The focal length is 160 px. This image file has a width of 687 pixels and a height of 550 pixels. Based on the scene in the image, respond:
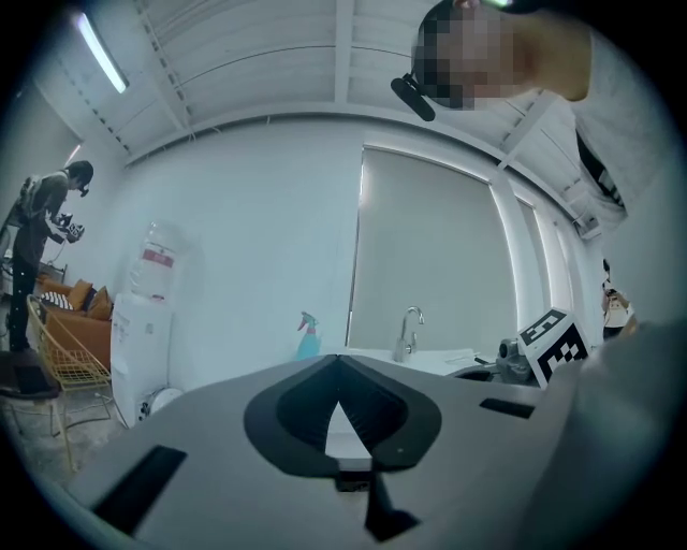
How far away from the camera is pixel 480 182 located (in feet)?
4.50

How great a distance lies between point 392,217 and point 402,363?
3.204ft

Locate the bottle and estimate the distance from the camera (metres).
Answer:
(308, 336), 0.518 metres

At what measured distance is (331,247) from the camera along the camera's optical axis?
2.903 ft

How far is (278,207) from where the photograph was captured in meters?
0.94

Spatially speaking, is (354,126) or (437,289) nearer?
(437,289)

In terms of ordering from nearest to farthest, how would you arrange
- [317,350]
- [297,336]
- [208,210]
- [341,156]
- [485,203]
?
[317,350], [297,336], [208,210], [341,156], [485,203]

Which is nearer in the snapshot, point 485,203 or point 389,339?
point 389,339

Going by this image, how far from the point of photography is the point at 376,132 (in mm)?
1199

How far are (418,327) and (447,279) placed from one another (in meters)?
0.41

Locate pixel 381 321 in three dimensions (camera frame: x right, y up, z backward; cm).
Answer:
(24.4, -28.6, -95.6)

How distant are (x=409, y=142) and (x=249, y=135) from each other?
156.5 cm

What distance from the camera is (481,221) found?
47.88 inches

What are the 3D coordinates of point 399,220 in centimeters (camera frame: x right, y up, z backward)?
(43.6, 41.2, -114.4)

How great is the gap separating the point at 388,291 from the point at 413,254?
342 mm

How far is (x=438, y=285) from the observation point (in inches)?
40.79

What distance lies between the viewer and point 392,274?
1.04 metres

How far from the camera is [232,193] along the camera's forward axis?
966 millimetres
